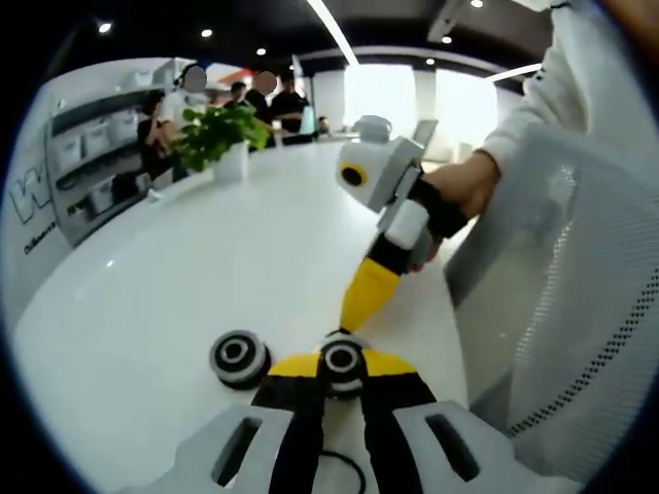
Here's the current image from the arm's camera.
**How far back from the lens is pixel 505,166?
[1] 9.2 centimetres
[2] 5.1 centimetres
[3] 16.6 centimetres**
[3] 16.6 centimetres

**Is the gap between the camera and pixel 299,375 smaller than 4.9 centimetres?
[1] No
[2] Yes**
[1] No

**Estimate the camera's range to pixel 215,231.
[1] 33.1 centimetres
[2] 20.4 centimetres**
[1] 33.1 centimetres

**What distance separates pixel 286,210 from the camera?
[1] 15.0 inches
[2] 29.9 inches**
[1] 15.0 inches

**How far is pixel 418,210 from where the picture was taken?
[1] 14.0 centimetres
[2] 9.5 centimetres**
[1] 14.0 centimetres

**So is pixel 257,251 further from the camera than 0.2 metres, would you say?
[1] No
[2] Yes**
[2] Yes

